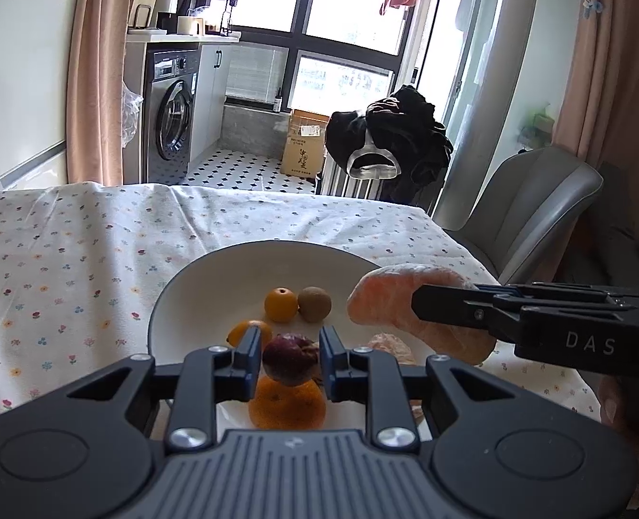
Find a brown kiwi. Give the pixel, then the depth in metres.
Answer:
(315, 305), 0.269 metres

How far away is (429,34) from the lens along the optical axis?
1744 millimetres

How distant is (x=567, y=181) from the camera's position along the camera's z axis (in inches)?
33.09

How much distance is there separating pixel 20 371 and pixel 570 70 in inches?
57.23

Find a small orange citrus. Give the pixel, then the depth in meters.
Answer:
[281,305], 0.260 meters

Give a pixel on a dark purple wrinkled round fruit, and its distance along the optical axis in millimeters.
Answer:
[290, 357], 130 millimeters

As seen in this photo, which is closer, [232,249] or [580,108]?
[232,249]

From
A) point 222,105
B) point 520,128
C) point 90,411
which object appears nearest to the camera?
point 90,411

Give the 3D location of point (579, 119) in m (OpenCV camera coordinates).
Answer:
(0.869, -0.445, 0.867)

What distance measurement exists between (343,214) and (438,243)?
0.135 metres

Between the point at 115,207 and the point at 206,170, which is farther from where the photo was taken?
the point at 206,170

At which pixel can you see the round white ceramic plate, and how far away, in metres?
(201,280), 0.246 metres

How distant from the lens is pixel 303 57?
7.856 ft

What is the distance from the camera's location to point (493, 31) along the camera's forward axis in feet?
3.098

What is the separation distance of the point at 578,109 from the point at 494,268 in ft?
2.042

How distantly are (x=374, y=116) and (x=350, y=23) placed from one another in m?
1.645

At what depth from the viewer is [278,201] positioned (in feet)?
1.490

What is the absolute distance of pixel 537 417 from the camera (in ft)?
0.195

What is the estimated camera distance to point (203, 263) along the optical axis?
0.252m

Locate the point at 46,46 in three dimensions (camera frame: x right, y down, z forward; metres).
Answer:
(-0.731, -0.582, 0.614)

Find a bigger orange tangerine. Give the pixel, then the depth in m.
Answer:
[285, 402], 0.173 m

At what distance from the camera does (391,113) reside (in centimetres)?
111.5

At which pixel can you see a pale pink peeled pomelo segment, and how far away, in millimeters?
(392, 298), 186 millimeters
